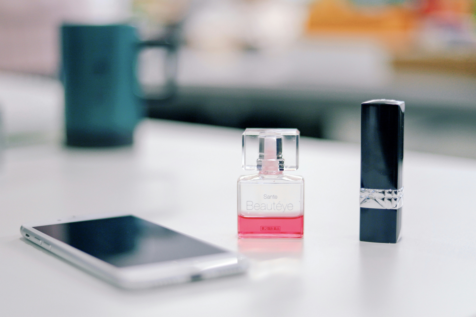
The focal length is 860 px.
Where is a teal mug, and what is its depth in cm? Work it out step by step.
Location: (104, 83)
Endpoints: (96, 145), (112, 24)
Span in pixels = sqrt((112 - 96)^2 + (145 - 24)^2) = 122 px
Physical span: about 10.5 cm
Distance from the camera = focal length * physical span / span in pixels = 860 * 10.5 / 122 = 74.0 cm
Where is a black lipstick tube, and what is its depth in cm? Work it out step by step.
Location: (381, 170)
Endpoints: (380, 242), (382, 99)
Span in pixels = sqrt((382 - 380)^2 + (242 - 99)^2) = 143 px
Physical span: about 7.5 cm
Distance from the camera = focal length * physical span / span in pixels = 860 * 7.5 / 143 = 45.1 cm
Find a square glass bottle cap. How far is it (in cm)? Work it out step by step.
Location: (270, 148)
Endpoints: (242, 149), (298, 147)
Span in pixels = sqrt((298 - 242)^2 + (149 - 147)^2) = 56 px
Physical span: about 3.0 cm
Distance from the camera = focal length * physical span / span in pixels = 860 * 3.0 / 56 = 46.1 cm
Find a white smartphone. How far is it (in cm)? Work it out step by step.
Location: (132, 250)
Endpoints: (20, 231), (246, 267)
Span in pixels = sqrt((246 - 20)^2 + (267 - 231)^2) = 229 px
Physical span: about 11.1 cm
Distance from the camera = focal length * physical span / span in pixels = 860 * 11.1 / 229 = 41.7 cm
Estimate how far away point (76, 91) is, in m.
0.743
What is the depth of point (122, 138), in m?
0.763
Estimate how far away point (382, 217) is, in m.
0.458
